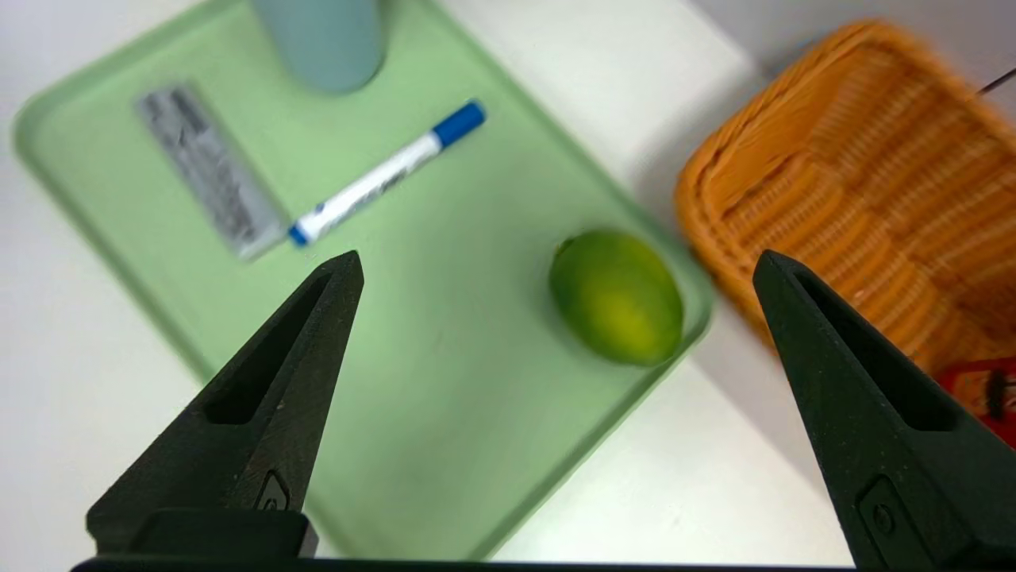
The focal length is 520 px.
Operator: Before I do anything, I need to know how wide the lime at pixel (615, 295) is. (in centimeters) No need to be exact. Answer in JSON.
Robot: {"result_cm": 6}
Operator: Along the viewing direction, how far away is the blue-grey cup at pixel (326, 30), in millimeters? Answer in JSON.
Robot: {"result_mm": 280}
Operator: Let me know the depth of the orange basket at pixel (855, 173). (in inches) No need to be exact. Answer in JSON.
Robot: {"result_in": 14}
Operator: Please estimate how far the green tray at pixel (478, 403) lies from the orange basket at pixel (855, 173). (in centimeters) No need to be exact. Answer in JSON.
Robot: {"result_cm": 30}
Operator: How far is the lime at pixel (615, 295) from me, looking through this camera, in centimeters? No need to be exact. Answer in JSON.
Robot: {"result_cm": 26}
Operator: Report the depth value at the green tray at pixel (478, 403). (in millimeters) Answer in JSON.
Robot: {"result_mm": 302}
